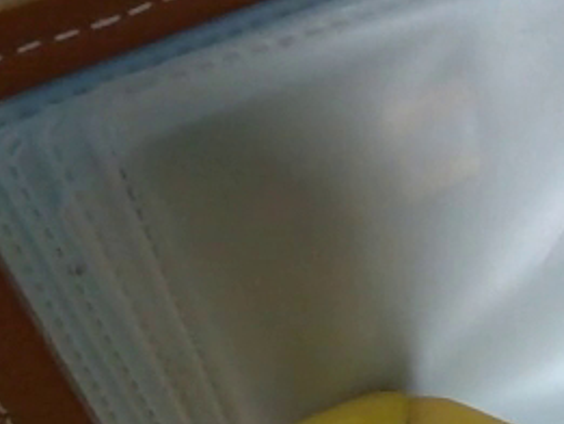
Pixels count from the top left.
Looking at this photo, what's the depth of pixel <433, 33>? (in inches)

2.8 in

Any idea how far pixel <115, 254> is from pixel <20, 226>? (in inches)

0.3 in

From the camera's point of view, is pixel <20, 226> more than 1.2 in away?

Yes

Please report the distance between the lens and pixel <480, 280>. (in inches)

3.5 in

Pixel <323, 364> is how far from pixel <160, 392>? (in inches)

0.6 in

